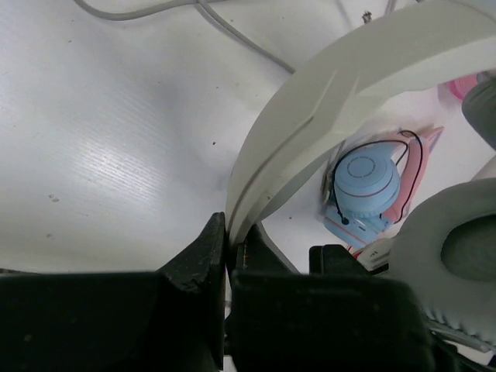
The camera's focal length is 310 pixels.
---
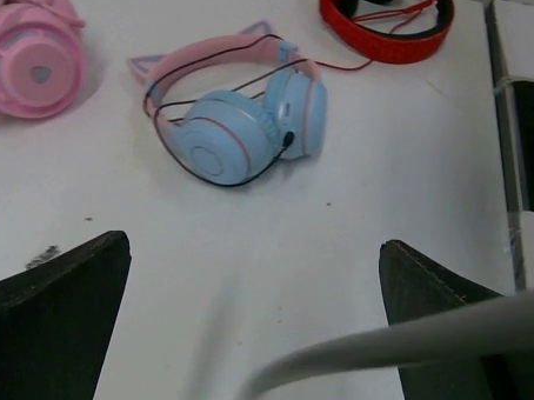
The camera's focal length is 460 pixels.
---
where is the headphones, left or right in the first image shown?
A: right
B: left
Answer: A
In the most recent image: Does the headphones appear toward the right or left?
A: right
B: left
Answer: B
